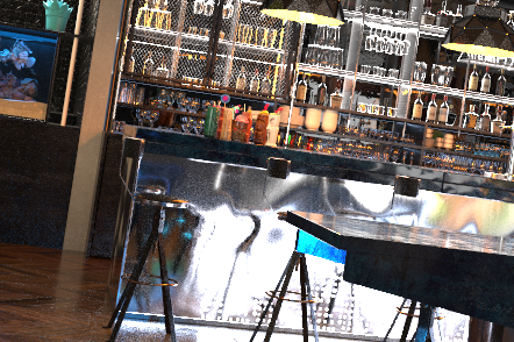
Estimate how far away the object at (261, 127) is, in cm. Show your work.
Edges: (265, 104), (261, 144)
Real size ≈ 26.7 cm
Size in pixels = √((265 - 261)² + (144 - 104)²) = 40 px
Focal length ≈ 1030 px
Depth = focal length × real size / size in pixels = 1030 × 26.7 / 40 = 687.5 cm
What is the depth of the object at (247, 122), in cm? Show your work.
Edges: (248, 105), (246, 143)
Real size ≈ 26.0 cm
Size in pixels = √((248 - 246)² + (143 - 105)²) = 38 px
Depth = focal length × real size / size in pixels = 1030 × 26.0 / 38 = 704.7 cm
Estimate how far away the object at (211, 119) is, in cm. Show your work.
Edges: (212, 103), (209, 138)
Real size ≈ 22.0 cm
Size in pixels = √((212 - 209)² + (138 - 103)²) = 35 px
Depth = focal length × real size / size in pixels = 1030 × 22.0 / 35 = 647.4 cm
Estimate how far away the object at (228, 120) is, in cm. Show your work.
Edges: (230, 105), (222, 140)
Real size ≈ 23.5 cm
Size in pixels = √((230 - 222)² + (140 - 105)²) = 36 px
Depth = focal length × real size / size in pixels = 1030 × 23.5 / 36 = 672.4 cm
